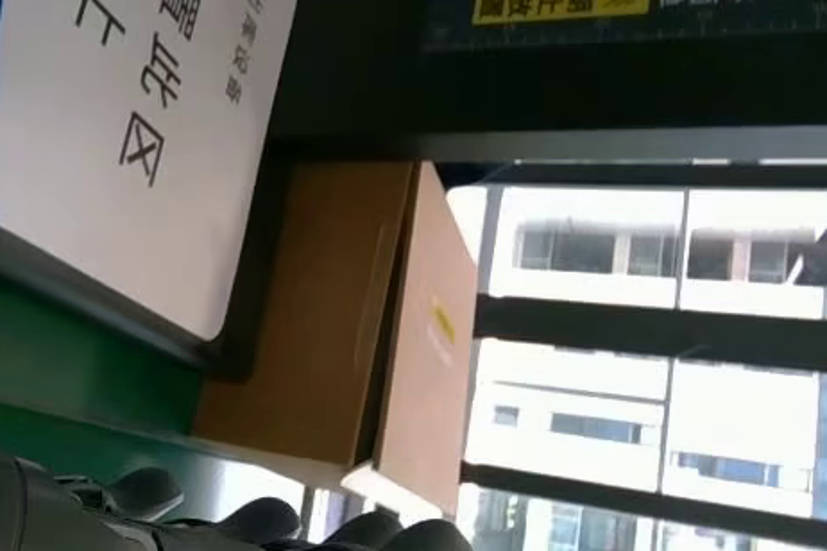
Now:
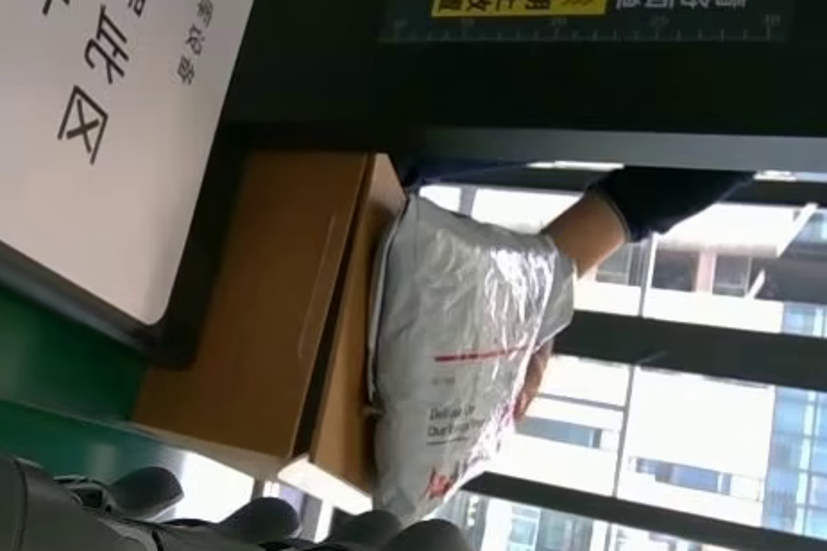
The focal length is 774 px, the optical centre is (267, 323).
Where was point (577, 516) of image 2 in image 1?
[620, 513]
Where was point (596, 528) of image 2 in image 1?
[641, 525]
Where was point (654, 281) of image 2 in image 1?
[689, 272]
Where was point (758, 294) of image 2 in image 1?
[797, 280]
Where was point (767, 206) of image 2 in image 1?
[802, 190]
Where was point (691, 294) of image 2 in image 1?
[728, 283]
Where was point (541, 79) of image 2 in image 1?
[586, 81]
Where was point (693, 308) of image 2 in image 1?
[730, 297]
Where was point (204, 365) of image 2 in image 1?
[260, 378]
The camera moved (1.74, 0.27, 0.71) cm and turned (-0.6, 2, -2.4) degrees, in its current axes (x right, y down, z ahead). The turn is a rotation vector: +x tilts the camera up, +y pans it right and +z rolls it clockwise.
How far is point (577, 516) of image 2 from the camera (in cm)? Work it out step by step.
Same point in image 1: (620, 513)
Lens distortion: small
With the camera's turn undone = (620, 513) rotated by (0.6, -2, 2.4) degrees = (579, 515)
Disparity in x = 579 - 577 = 2 px, too small to triangulate
Estimated depth: about 298.5 cm
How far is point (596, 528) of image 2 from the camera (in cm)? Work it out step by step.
Same point in image 1: (641, 525)
Lens distortion: small
With the camera's turn undone = (641, 525) rotated by (0.6, -2, 2.4) degrees = (599, 528)
Disparity in x = 599 - 596 = 3 px, too small to triangulate
Estimated depth: about 294.7 cm
